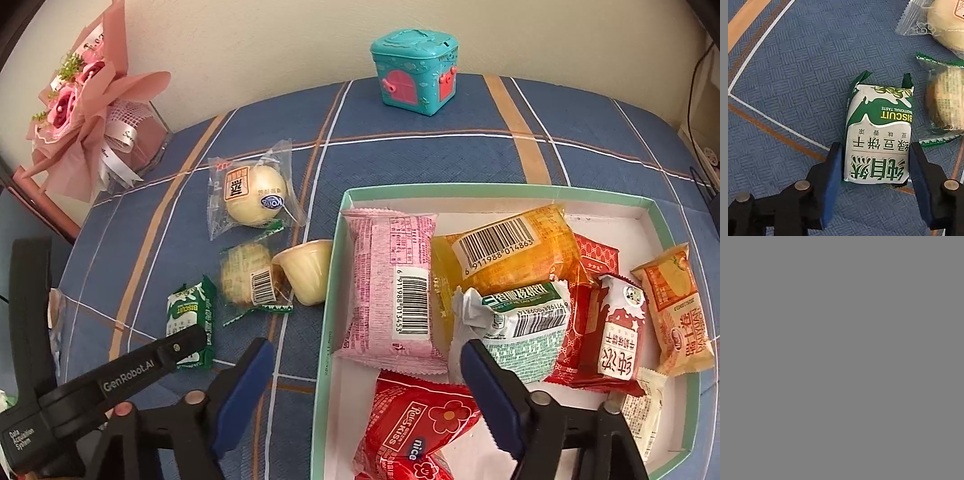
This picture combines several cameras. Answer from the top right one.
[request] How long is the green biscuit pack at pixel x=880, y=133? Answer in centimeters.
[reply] 6.0 cm.
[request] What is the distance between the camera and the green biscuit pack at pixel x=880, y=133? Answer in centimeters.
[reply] 11.5 cm.
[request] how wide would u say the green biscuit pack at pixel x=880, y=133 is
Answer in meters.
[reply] 0.039 m.
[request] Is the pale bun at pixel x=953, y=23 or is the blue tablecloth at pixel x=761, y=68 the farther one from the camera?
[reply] The pale bun.
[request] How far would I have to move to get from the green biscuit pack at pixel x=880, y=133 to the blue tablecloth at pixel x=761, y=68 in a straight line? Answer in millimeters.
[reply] 98 mm.
